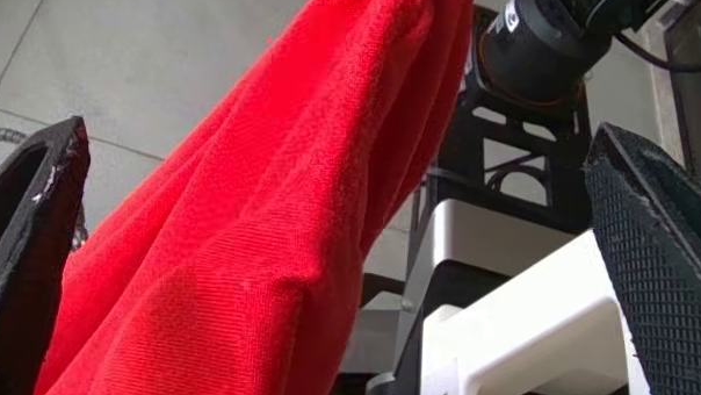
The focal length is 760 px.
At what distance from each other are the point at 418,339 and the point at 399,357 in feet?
0.09

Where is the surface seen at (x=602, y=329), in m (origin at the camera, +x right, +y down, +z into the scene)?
(0.120, 0.063, 0.378)

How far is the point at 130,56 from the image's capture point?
4.122ft

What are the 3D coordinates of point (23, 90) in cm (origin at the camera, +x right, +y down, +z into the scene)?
(-51.9, -17.0, 114.8)

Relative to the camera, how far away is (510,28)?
62.1 cm

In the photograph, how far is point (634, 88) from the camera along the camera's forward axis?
1654 mm

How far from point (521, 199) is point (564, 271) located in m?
0.22

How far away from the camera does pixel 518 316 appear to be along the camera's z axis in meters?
0.43

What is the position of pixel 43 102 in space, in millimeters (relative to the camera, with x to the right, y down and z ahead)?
(-487, -149, 1149)

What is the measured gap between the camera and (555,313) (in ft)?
1.30

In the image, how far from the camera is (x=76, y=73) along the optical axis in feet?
3.93

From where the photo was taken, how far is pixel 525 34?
60.9cm

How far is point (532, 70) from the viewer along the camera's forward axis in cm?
62.8

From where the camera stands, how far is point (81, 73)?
47.34 inches
